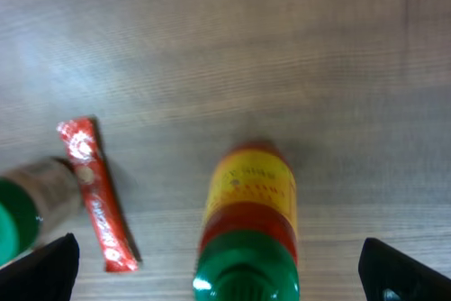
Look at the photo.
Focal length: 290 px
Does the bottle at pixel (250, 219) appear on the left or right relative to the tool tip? Right.
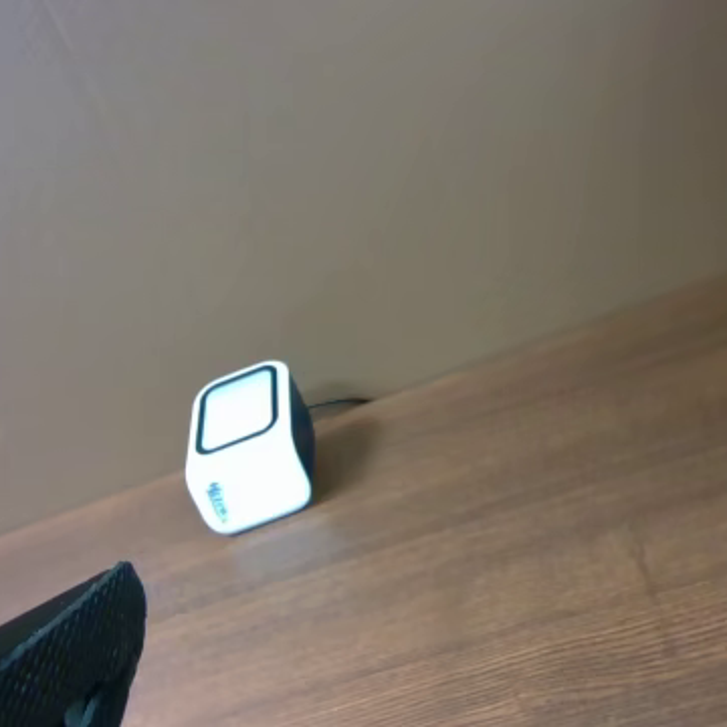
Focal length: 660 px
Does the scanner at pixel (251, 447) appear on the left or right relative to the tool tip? Left.
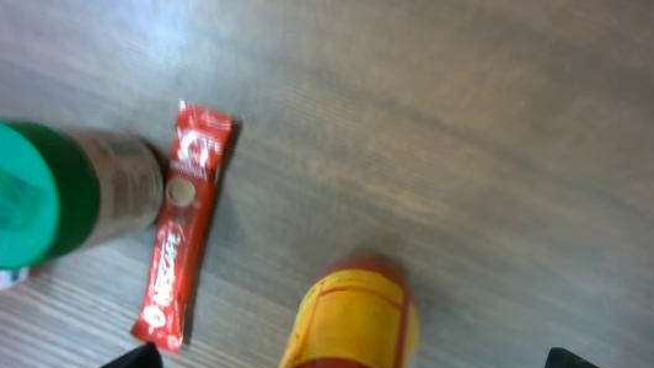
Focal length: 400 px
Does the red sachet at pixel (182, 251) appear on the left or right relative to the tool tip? Left.
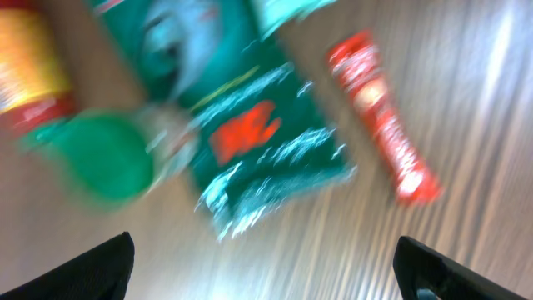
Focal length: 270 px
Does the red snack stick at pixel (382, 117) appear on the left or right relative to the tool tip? Right.
